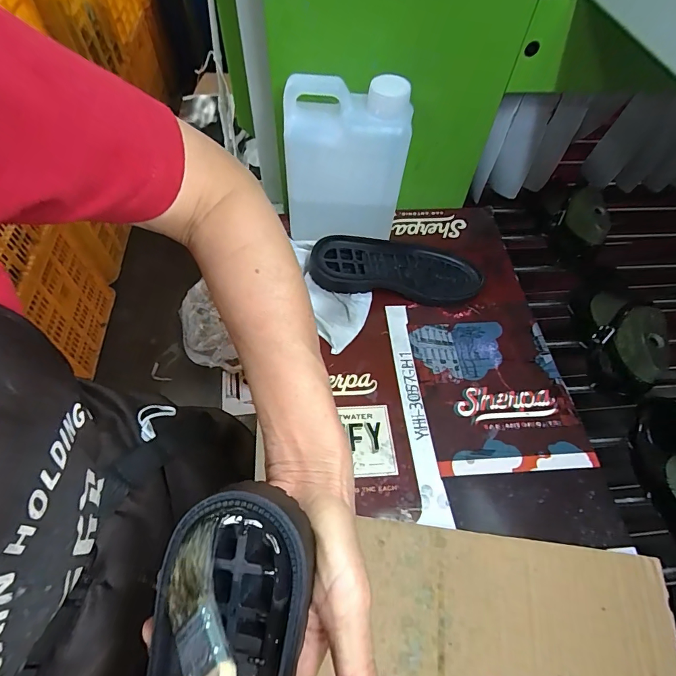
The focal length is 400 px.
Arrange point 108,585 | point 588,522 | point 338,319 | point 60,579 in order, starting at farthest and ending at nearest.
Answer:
point 338,319 → point 588,522 → point 108,585 → point 60,579

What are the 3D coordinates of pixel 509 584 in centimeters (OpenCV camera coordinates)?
(13.5, 19.4, 31.7)

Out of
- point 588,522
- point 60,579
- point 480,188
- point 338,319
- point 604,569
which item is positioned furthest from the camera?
point 480,188

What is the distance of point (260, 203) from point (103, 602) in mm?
288

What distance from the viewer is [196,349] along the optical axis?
115.1cm

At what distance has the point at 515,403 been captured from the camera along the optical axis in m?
0.425

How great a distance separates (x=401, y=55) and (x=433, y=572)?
1.776 feet

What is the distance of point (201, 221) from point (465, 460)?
311 mm

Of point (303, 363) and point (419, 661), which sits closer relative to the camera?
point (303, 363)

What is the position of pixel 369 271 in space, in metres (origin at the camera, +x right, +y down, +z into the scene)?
(0.038, -0.081, 0.488)

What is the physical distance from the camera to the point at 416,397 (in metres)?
0.427

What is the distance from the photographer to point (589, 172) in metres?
0.627

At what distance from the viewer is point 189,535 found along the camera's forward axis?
185mm

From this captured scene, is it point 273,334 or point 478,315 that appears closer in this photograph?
point 273,334

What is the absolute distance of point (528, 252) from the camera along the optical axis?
2.049 ft

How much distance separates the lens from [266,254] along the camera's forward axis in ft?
0.871

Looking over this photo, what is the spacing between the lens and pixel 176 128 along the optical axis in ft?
0.813

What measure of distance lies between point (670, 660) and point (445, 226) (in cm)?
49.2

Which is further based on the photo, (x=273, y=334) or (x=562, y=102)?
(x=562, y=102)

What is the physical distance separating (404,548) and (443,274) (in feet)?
1.076

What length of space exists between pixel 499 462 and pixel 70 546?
343 millimetres

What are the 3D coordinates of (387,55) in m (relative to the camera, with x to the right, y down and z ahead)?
(0.058, -0.332, 0.473)

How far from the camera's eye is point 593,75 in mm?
422
